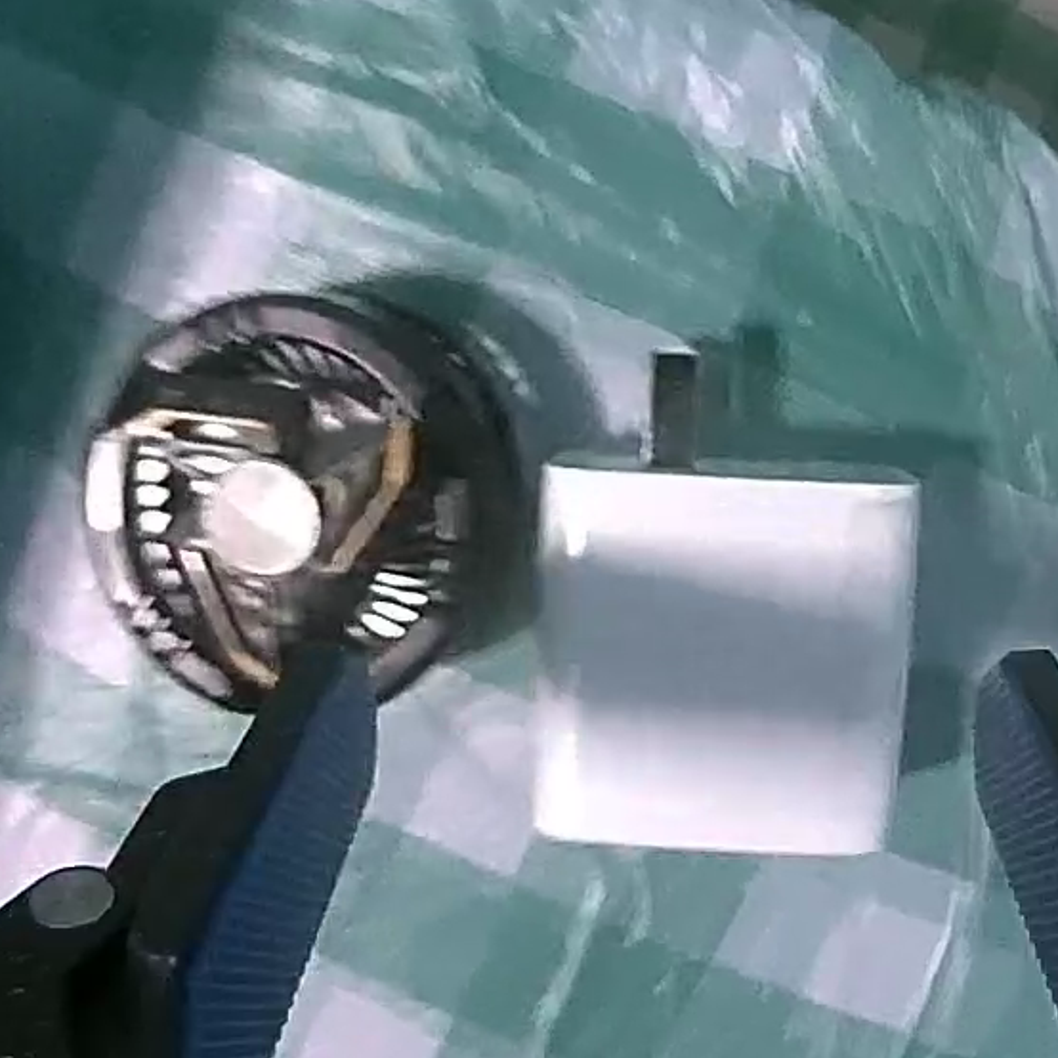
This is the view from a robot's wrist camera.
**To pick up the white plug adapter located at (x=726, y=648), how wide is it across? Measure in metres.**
0.047 m

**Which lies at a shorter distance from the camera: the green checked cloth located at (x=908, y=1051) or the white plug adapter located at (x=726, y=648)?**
The white plug adapter

